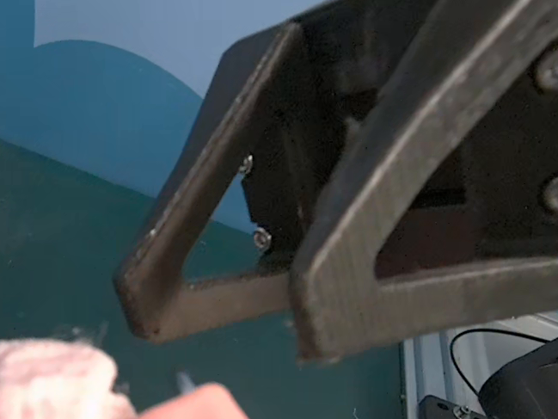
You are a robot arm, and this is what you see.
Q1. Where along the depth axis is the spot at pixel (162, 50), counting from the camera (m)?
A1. Roughly 0.627 m

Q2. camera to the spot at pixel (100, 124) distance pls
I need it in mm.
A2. Roughly 663 mm

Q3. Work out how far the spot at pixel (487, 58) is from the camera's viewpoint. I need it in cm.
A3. Roughly 11.1 cm

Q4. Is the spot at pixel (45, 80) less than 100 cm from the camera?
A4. Yep

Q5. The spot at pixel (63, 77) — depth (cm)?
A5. Roughly 63.9 cm

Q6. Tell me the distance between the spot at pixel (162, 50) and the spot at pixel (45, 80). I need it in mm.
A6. Roughly 136 mm

